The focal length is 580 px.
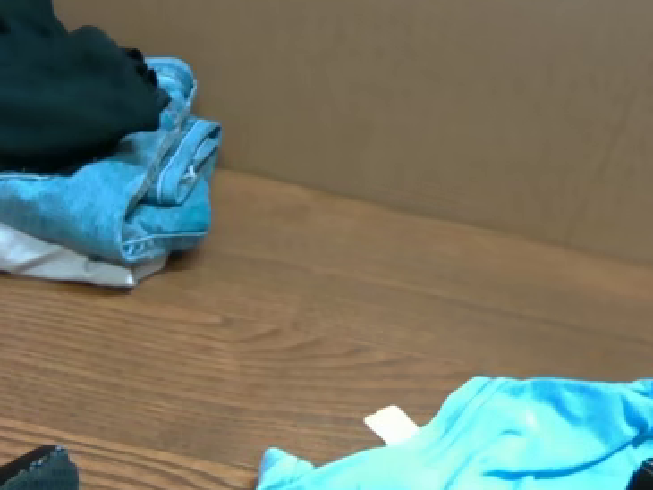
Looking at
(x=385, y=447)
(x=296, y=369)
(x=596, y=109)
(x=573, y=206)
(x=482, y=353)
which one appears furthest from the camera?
(x=573, y=206)

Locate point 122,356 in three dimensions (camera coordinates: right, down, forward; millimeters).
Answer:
(-121, 67, 348)

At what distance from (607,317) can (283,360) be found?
30.3cm

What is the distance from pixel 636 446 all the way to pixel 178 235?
332mm

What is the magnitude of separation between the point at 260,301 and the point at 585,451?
23.7cm

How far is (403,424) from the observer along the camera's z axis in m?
0.337

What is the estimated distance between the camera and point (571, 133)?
56.0 centimetres

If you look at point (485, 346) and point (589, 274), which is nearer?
point (485, 346)

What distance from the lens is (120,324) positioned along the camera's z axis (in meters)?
0.374

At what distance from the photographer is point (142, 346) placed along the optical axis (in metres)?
0.359

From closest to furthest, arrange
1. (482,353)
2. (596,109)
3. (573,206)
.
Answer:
(482,353) < (596,109) < (573,206)

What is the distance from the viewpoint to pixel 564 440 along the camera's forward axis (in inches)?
13.31

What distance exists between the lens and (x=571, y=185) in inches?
22.97

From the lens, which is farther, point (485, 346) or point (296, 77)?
point (296, 77)

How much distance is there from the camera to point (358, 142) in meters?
0.592

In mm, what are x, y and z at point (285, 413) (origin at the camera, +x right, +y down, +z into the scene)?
(-23, 97, 331)

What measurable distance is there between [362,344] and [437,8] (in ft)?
1.040

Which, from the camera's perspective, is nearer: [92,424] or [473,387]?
[92,424]

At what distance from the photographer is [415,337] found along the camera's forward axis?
0.420 meters

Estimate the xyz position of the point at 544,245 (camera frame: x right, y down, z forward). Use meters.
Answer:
(0.233, 0.001, 0.608)

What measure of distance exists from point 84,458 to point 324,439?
0.399ft

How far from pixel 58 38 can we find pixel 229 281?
210 mm

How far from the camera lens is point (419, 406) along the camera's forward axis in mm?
355
